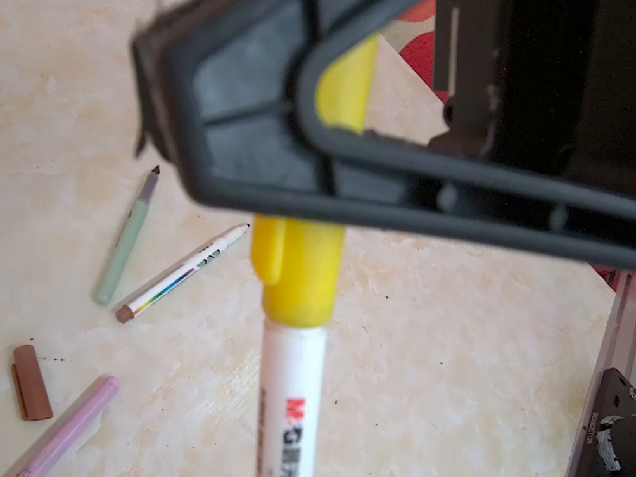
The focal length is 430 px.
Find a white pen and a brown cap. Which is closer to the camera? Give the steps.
White pen: at (286, 436), depth ≈ 7.0 cm
Brown cap: at (30, 383), depth ≈ 23.9 cm
Compare the depths: 7.0 < 23.9
Answer: white pen
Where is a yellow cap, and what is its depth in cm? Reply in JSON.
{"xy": [298, 274], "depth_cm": 6.3}
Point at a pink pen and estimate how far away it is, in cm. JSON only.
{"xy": [45, 462], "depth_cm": 22.7}
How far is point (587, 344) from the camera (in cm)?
50.0
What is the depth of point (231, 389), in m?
0.296
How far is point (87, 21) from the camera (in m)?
0.390
